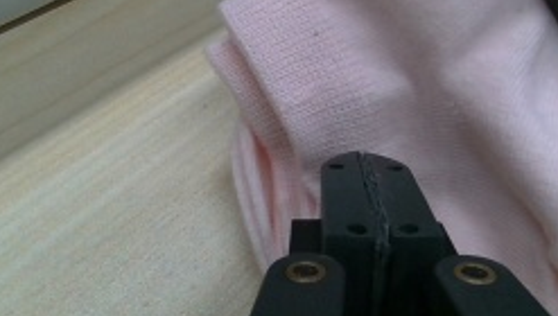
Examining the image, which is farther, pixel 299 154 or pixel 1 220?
pixel 1 220

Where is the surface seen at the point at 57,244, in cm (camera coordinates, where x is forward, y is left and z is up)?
(11.5, 5.0, -2.0)

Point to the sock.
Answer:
(450, 71)

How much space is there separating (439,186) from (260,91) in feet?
0.131

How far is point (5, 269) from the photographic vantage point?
111 mm

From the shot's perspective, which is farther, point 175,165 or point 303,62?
point 175,165

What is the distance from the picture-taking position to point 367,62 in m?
0.090

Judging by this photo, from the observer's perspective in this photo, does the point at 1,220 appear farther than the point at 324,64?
Yes

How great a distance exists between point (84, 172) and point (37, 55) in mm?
46

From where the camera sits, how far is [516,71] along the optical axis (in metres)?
0.091

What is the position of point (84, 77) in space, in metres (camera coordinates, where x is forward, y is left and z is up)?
(0.146, 0.055, 0.023)

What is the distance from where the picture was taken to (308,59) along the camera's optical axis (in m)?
0.092

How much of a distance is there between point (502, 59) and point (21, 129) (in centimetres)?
11.8

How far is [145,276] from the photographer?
11.2 cm

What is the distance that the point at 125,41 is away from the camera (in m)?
0.156

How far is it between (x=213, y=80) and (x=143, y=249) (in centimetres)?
5.7

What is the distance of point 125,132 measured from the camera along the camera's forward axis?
135mm

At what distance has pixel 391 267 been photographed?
0.065 metres
